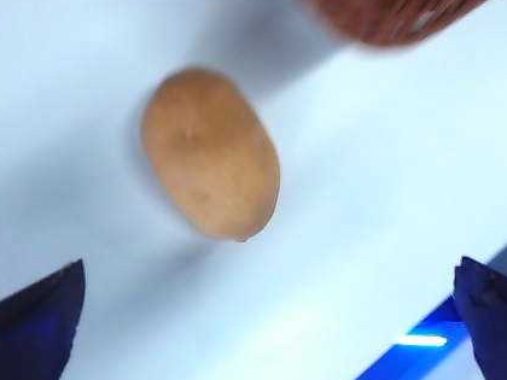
Q1. would 30 cm of forward travel leave the gripper short of the potato at (x=210, y=153)
True or false?
A1. false

Q2. How should I move, left or right, to get my gripper in line with the potato at (x=210, y=153)?
A2. left

